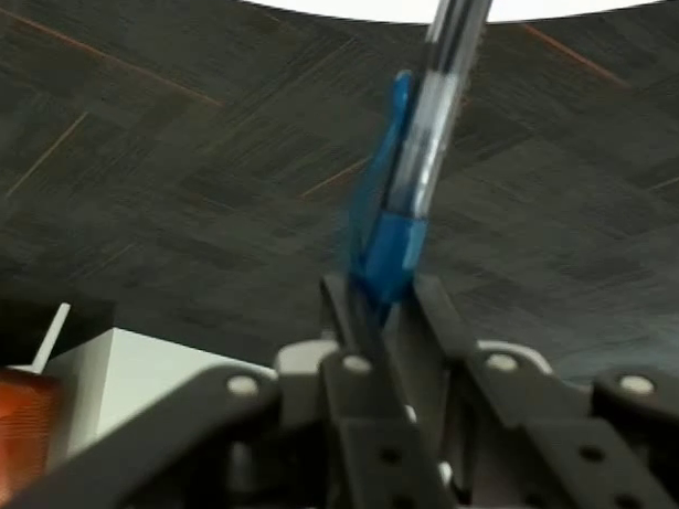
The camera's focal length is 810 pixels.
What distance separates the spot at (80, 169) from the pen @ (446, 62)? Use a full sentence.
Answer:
The segment joining the spot at (80, 169) and the pen @ (446, 62) has a length of 7.4 ft.
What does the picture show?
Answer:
A robot gripper holds a pen above a carpeted floor, with a white box-like object and something orange at the lower left.
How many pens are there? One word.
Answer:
One
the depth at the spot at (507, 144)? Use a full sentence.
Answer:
From the lens, the spot at (507, 144) is about 6.9 ft away.
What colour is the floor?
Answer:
Dark grey with orange lines
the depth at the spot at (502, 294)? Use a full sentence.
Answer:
The depth of the spot at (502, 294) is 10.1 ft.
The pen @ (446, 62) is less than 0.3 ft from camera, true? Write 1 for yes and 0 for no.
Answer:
0
